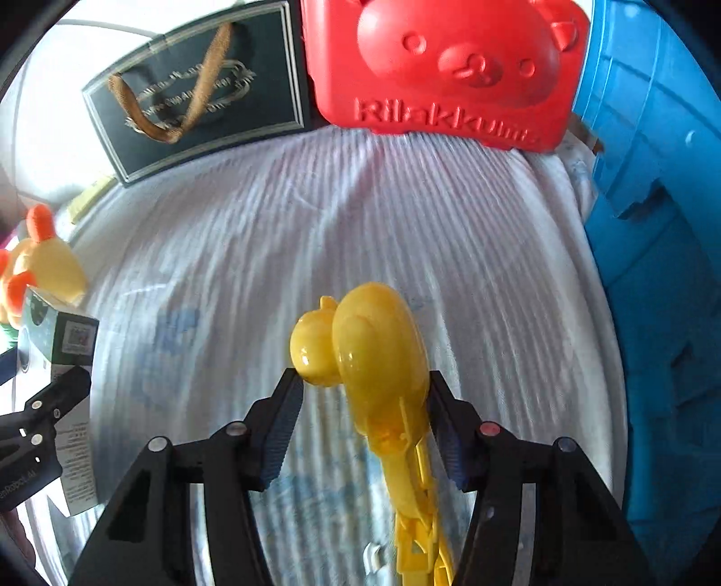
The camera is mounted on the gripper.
Query: Can you tell if the point at <430, 338> is more than 60 mm away from the camera? Return a boolean.
Result: True
Query: how far away is the point at <283, 334> from the camera in this shot
No need to be exact.
Result: 146 mm.
Query: Is the point at <225, 305> further back in the scene than the point at <488, 222>? Return a boolean.
Result: False
Query: Where along the depth axis is the point at <407, 107>, counting from the camera? No need to be exact.
Result: 220 mm.
Query: I need the actual distance from the point at <488, 222> to the point at <346, 113>, not the on-screen one. No need to be exact.
Result: 179 mm.
Query: What's the 3D distance the point at <283, 334> to the point at <225, 305>? No need to be exact.
Result: 45 mm.
Query: Report the point-to-point distance between the point at <219, 204> and the point at <430, 338>. No need to be exact.
Result: 204 mm.
